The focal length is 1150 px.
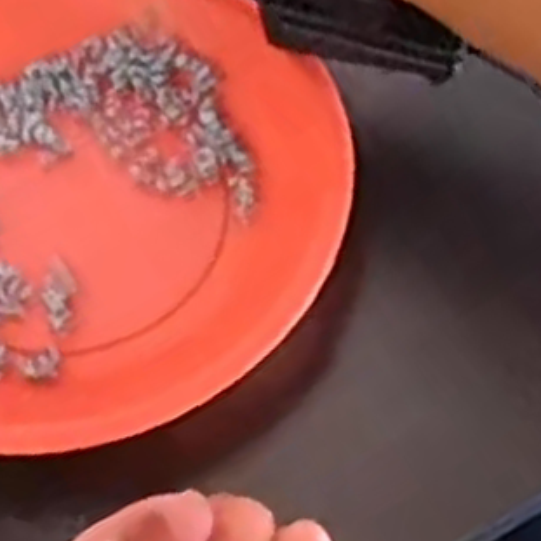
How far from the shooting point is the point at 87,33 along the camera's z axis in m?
0.449

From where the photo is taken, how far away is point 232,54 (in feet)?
1.405

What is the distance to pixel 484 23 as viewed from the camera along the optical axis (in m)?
0.336

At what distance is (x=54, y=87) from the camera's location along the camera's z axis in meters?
0.443

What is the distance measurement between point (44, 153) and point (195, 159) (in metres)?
0.058

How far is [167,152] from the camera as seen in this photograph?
1.386 feet

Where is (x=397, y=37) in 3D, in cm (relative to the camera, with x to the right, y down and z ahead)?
(4.2, -7.6, 37.9)

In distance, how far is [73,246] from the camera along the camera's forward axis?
409 millimetres

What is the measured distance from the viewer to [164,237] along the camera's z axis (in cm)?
41.1

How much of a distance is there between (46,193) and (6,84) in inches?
2.04

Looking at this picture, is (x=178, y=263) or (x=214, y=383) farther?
(x=178, y=263)

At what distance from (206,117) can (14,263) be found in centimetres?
8.7

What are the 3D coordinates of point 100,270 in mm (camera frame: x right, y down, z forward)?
(-59, 0, 407)

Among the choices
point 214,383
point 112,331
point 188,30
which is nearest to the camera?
point 214,383

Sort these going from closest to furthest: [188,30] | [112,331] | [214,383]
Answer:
[214,383] → [112,331] → [188,30]

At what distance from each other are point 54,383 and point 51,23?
0.484 feet

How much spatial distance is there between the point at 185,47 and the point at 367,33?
85mm

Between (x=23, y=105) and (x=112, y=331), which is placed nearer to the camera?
(x=112, y=331)

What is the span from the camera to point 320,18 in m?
0.385

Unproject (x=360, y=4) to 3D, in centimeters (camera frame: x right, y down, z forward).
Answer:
(2.9, -8.5, 37.4)

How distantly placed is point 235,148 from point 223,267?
1.81 inches

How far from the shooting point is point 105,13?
0.449 metres
